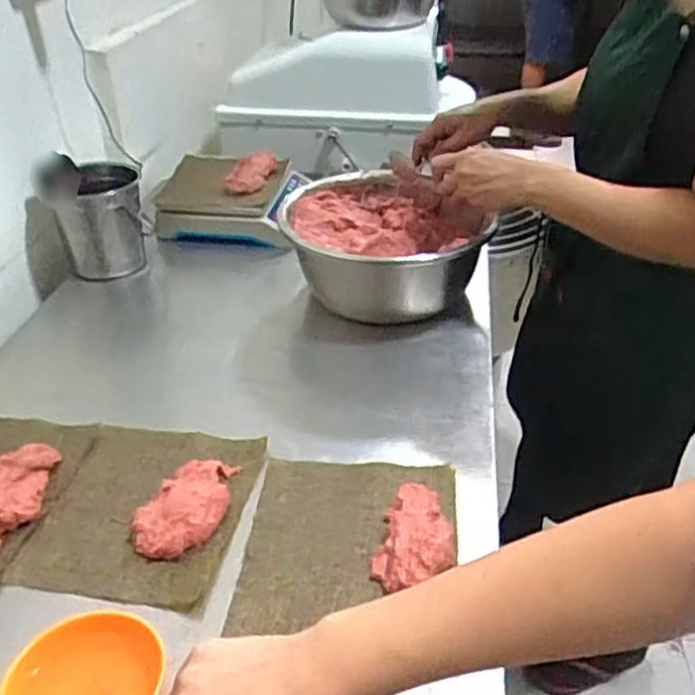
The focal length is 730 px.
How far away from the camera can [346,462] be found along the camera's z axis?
2.427ft

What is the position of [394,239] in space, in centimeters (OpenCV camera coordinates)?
(6.2, -13.9, 93.3)

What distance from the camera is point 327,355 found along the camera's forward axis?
2.954ft

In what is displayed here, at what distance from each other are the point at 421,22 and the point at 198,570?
4.115ft

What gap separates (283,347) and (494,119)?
16.94 inches

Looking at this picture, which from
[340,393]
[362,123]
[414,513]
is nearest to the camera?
[414,513]

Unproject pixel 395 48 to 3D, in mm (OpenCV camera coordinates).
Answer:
(99, -610, 1469)

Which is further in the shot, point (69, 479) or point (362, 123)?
point (362, 123)

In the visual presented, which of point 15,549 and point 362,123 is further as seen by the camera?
point 362,123

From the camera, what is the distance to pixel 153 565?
632 mm

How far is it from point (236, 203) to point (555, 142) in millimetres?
500

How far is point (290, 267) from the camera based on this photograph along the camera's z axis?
3.500 feet

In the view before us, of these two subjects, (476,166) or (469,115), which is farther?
(469,115)

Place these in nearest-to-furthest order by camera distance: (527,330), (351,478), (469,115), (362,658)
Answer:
(362,658), (351,478), (469,115), (527,330)

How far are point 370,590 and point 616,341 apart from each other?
65.2 cm

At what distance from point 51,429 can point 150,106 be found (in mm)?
1003

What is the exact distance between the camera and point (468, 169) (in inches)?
34.13

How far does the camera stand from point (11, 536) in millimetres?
661

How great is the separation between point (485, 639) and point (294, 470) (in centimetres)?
38.8

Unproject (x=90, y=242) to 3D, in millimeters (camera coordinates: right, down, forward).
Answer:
(-362, -149, 1046)

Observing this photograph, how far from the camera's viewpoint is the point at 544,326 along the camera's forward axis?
1.115 metres

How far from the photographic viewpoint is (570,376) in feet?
3.943

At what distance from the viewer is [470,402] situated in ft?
2.664
